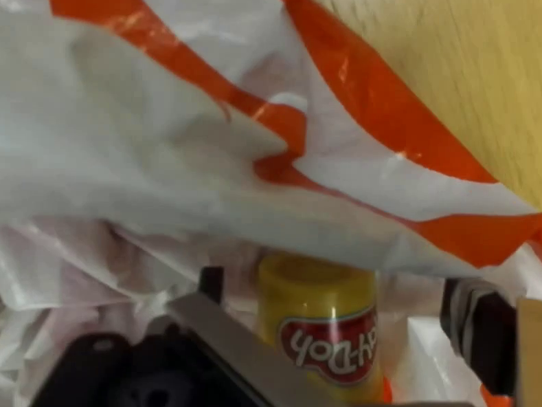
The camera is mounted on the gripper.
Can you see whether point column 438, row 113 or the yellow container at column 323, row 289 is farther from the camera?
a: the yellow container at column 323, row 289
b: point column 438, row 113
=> b
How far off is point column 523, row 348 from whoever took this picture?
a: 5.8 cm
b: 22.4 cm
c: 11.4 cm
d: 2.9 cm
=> c
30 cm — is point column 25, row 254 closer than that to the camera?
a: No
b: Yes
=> b
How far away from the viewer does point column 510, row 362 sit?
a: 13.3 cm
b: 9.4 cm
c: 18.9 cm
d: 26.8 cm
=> a
